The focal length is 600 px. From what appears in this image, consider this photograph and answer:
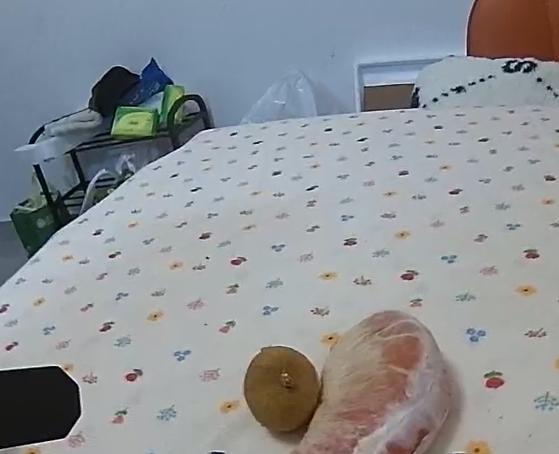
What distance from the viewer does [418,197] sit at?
33.2cm

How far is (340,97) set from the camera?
5.725ft

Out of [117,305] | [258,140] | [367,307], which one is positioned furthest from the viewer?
[258,140]

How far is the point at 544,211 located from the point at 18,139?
7.746ft

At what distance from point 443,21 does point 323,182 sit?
1.378 m

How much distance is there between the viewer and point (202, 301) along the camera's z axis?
0.923 ft

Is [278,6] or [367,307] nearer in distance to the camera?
[367,307]

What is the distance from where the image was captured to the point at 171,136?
5.902 feet

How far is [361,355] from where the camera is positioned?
19.5 centimetres

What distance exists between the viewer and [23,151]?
1962mm

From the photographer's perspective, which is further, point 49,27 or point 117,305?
point 49,27

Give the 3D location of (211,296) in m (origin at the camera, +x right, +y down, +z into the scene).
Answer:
(-0.032, 0.032, 0.282)

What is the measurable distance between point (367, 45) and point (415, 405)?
64.51 inches

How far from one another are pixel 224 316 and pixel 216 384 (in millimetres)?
46

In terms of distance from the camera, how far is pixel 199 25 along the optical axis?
182.6cm

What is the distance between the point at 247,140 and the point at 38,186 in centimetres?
181.6

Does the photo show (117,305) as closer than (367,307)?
No

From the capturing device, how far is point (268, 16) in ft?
5.723

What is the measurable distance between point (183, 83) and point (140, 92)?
14.6 cm

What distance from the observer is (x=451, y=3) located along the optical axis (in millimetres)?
1540

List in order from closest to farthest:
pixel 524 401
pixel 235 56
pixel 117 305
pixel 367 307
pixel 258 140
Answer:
pixel 524 401, pixel 367 307, pixel 117 305, pixel 258 140, pixel 235 56

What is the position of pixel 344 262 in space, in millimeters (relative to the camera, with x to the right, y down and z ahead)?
(31, 16, 285)

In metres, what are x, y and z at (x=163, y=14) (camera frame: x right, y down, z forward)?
(-0.378, -0.690, 1.848)
